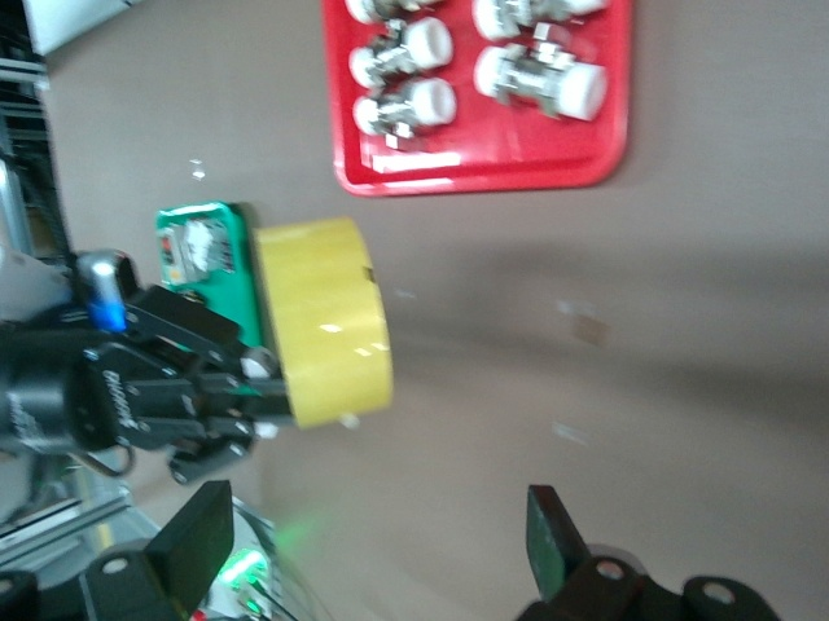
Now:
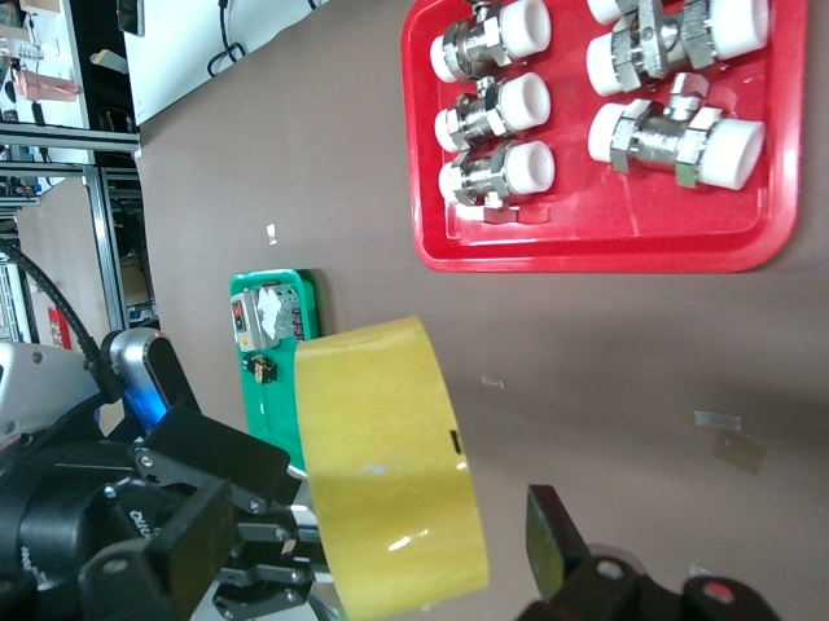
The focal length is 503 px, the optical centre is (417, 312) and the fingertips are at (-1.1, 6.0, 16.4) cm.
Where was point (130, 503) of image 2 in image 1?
[109, 363]
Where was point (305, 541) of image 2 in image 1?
[249, 394]
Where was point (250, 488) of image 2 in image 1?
[214, 341]
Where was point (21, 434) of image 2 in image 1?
[5, 320]
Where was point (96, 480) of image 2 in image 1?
[79, 345]
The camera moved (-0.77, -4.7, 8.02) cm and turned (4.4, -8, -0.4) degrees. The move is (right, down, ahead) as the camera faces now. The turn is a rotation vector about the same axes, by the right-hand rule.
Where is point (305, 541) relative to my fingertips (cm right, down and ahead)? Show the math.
In image 1: (249, 394)
Lens distortion: small
Without the rotation = (249, 394) rotated by (-4.4, 8, 0.4) degrees = (321, 430)
Disparity in y = 430 - 541 = -111 px
Pixels from centre = 430 - 312 = 118 px
Depth = (focal length * move down - pixels from centre * move ahead) / disparity = (503 * (-4.7) - 118 * 8.02) / (-111) = (-2364.1 - 946.36) / (-111) = -3310.46 / (-111) = 29.8 cm
Right of the camera = (x - centre x) * depth / focal length = (305 - 417) * 29.8 / 503 = -6.6 cm
Down from the camera = (y - centre y) * depth / focal length = (541 - 312) * 29.8 / 503 = 13.6 cm
From the fingertips = (right, down, depth) - fingertips = (-6.6, 13.6, 29.8) - (-1.1, 6.0, 16.4) = (-5.5, 7.6, 13.4) cm
Is that point where the fingertips would close? no
